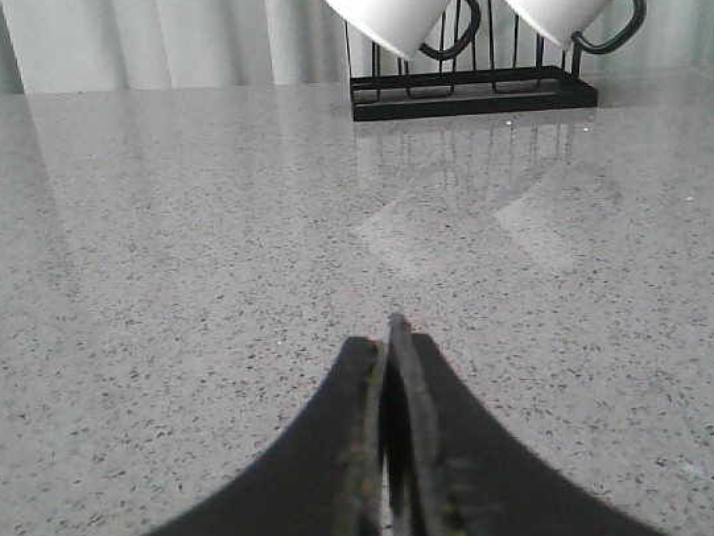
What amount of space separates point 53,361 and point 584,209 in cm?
28.8

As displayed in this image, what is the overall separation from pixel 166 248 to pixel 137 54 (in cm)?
47.3

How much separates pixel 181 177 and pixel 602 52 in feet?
1.177

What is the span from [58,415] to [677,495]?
0.687 feet

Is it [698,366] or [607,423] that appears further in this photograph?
[698,366]

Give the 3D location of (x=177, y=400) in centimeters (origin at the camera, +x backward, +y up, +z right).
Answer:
(-24.8, -4.9, -6.6)

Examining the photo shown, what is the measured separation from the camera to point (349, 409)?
91mm

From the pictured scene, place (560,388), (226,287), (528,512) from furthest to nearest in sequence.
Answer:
(226,287) → (560,388) → (528,512)

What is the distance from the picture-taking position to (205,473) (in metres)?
0.215

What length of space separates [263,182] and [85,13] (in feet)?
1.385

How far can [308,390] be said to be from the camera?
0.247 m

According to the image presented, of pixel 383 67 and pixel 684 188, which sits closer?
pixel 684 188

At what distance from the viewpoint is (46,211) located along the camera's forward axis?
1.406 feet

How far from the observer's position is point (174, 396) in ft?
0.819

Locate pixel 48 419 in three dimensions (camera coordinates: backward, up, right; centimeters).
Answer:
(-24.4, -5.4, -11.1)

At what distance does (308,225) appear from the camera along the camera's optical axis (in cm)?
38.2

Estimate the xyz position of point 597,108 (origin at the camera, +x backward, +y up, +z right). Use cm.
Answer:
(-57.6, 14.5, 21.8)

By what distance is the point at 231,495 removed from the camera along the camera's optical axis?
2.72 inches

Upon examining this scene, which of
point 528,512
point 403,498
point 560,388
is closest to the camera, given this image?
point 528,512

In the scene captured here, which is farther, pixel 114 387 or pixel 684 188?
pixel 684 188

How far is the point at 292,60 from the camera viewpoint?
2.408ft

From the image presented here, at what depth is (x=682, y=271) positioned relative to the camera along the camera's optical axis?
12.06 inches

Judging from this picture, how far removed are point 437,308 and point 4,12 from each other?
0.673 meters
